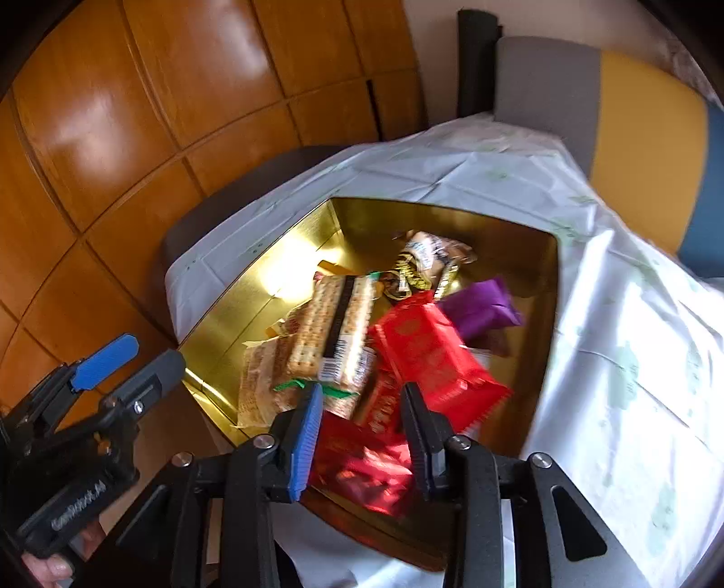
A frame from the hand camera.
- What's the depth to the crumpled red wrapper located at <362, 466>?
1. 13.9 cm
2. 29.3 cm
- 1
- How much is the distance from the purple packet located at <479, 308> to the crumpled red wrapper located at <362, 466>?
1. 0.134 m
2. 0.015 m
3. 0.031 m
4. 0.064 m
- 1
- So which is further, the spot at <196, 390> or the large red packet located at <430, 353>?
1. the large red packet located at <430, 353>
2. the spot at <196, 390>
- 2
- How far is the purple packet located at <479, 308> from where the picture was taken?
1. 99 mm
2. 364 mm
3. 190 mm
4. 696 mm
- 3
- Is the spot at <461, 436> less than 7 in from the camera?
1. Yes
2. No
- 1
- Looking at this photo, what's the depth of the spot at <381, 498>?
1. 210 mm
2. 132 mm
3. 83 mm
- 2
